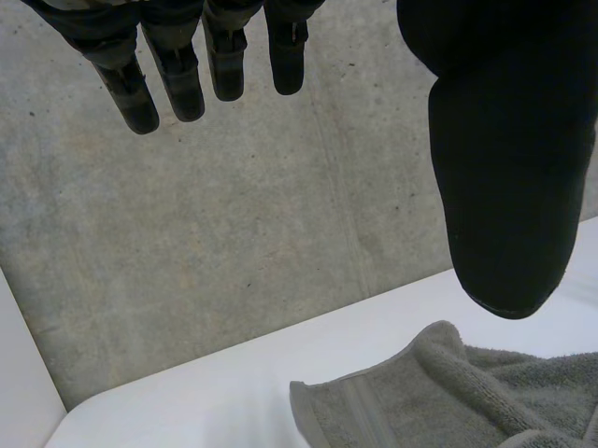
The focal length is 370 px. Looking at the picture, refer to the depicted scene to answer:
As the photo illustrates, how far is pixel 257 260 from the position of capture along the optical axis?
2.160 feet

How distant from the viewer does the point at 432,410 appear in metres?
0.367

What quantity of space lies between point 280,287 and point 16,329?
419mm

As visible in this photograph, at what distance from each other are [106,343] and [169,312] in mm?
117

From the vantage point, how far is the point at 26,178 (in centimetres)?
56.7

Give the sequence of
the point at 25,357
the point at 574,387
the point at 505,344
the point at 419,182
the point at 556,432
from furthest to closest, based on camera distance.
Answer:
the point at 419,182
the point at 25,357
the point at 505,344
the point at 574,387
the point at 556,432

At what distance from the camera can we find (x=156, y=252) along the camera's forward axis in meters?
0.622

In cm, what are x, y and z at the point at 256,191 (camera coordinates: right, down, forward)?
(-7.6, -6.2, 64.1)

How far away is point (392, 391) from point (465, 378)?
0.283 ft

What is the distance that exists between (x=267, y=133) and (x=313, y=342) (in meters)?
0.361

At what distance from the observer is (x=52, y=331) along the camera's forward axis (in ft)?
1.995

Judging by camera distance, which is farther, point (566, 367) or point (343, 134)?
point (343, 134)

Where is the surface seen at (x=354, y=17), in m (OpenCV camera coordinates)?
(0.095, -0.364, 0.630)

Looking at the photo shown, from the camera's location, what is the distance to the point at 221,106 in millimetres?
608

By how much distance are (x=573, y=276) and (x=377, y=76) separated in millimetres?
464

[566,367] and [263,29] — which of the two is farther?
[263,29]

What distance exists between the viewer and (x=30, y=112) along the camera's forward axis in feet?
1.821

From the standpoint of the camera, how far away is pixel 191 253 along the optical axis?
63.4 cm

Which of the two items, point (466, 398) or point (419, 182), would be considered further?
point (419, 182)

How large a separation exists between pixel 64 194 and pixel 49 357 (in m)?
0.276

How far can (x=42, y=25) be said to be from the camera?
1.780ft

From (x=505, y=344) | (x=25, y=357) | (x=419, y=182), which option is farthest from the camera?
(x=419, y=182)

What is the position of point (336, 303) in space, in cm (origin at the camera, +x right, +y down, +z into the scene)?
(7.0, 14.7, 70.1)
